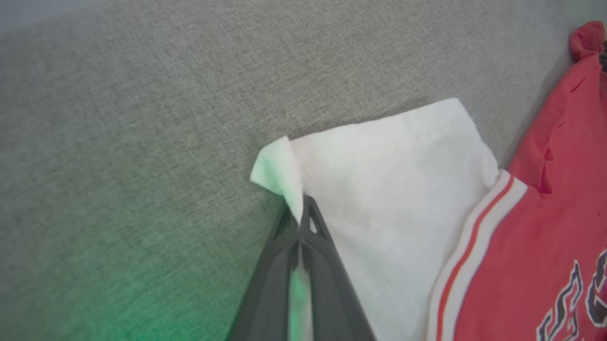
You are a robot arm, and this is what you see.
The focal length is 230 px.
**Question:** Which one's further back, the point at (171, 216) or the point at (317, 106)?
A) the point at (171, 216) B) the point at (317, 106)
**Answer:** B)

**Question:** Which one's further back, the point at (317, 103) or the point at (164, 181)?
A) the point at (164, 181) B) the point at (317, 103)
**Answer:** B)

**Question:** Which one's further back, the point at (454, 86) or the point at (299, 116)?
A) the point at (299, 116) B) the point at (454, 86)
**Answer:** B)

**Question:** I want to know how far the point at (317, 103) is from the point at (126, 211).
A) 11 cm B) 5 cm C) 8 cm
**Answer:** C)

